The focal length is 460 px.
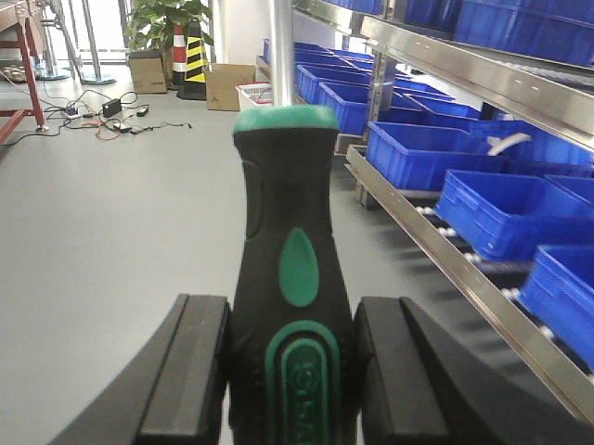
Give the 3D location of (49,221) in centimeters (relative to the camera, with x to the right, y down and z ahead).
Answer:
(-111.9, 6.2, 210.0)

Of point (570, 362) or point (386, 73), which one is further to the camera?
point (386, 73)

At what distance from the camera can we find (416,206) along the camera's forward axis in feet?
5.612

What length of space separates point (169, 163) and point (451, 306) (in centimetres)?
177.0

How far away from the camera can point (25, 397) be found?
1296 mm

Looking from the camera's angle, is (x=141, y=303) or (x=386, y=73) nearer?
(x=141, y=303)

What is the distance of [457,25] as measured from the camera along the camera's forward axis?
1900 millimetres

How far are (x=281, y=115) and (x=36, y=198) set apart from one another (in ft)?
8.239

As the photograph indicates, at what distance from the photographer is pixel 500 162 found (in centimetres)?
181.1

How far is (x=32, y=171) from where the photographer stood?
252.3cm

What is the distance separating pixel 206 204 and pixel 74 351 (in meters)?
1.007

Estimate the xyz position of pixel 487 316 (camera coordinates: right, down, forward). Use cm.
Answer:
(52.0, 29.8, 126.1)

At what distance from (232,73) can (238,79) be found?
2.50 inches

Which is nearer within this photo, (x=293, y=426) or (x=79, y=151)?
(x=293, y=426)

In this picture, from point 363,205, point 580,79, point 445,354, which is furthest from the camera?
point 363,205

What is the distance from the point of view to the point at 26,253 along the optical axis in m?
1.875

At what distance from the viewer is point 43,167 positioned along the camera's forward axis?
8.454ft

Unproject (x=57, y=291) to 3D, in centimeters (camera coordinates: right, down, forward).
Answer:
(-87.0, 30.6, 168.5)

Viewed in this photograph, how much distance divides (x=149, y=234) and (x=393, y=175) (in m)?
1.086

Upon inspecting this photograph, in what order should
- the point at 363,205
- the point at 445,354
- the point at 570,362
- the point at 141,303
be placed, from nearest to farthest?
1. the point at 445,354
2. the point at 570,362
3. the point at 141,303
4. the point at 363,205

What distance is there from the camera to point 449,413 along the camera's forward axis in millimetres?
75

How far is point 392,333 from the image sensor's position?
0.322ft

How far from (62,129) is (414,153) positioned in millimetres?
2489
